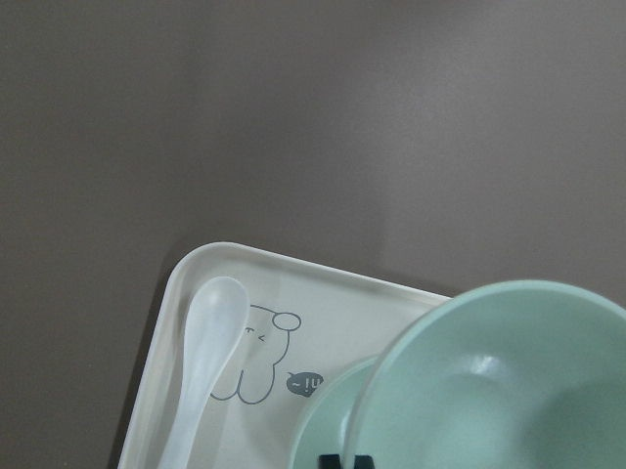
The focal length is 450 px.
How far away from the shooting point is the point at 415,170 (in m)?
0.33

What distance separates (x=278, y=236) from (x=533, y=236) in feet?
0.66

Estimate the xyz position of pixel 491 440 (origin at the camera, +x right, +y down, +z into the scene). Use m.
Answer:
(0.078, 0.089, 0.200)

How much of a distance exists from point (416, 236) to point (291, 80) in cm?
14.1

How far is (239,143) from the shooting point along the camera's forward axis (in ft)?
0.99

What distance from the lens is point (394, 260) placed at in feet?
1.06

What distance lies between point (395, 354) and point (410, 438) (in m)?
0.04

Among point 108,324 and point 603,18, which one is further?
point 603,18

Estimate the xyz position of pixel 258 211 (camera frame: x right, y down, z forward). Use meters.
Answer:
(-0.036, -0.017, 0.303)

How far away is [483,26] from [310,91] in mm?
151

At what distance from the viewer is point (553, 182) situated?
1.178ft

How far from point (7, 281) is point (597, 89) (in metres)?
0.45

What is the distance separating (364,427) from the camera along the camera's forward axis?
7.46 inches

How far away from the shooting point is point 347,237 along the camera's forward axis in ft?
1.04

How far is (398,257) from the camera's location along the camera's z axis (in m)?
0.33

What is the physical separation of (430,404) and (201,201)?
0.18m

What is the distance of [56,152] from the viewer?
0.28 m

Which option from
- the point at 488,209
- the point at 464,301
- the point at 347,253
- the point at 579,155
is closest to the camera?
the point at 464,301

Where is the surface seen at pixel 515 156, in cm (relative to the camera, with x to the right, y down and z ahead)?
(15.7, -6.2, 35.2)

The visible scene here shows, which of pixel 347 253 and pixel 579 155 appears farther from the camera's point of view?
pixel 579 155

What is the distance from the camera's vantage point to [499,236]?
0.34 meters

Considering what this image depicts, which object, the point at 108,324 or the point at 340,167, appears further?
the point at 340,167

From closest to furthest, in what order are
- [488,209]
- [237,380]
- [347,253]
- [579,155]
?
1. [237,380]
2. [347,253]
3. [488,209]
4. [579,155]
